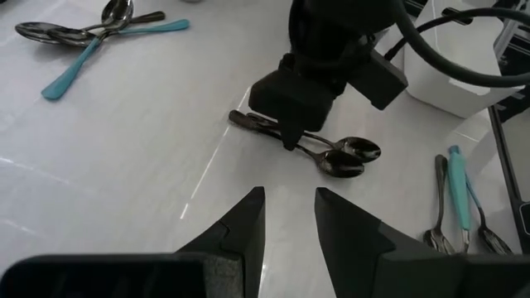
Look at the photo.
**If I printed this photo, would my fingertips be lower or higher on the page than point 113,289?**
higher

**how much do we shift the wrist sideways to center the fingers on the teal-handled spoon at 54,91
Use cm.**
left by 24.0

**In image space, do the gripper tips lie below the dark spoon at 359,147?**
yes

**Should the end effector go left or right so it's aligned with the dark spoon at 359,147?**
right

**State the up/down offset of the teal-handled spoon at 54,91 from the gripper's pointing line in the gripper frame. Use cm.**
up by 1.9

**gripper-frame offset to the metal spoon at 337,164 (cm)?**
right by 7.0; down by 6.4; forward by 19.0

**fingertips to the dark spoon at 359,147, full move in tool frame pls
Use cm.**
right by 10.1; down by 5.1; forward by 21.1

